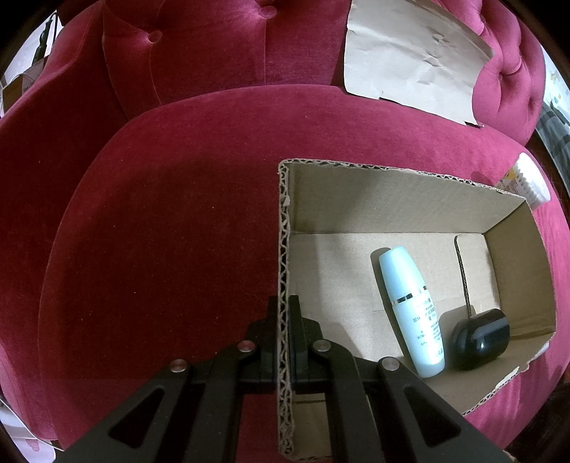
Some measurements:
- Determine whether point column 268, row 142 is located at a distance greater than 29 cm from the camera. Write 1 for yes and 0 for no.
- 0
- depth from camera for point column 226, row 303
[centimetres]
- Around 13.0 cm.
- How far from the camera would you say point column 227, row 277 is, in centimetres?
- 13.8 cm from the camera.
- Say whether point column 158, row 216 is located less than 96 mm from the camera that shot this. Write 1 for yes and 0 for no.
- 0
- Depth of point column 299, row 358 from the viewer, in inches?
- Looks like 2.7 in.
